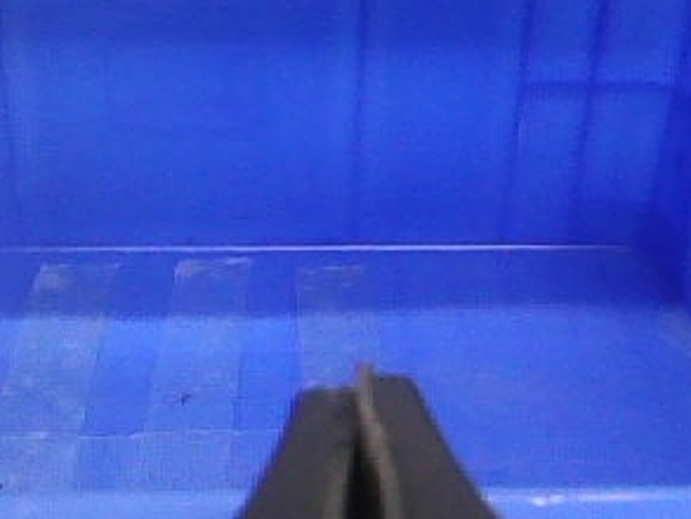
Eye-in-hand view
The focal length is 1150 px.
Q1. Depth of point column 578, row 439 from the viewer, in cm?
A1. 37.9 centimetres.

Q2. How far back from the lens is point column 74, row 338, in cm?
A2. 41.7 centimetres.

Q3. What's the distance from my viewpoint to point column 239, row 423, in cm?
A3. 38.3 centimetres.

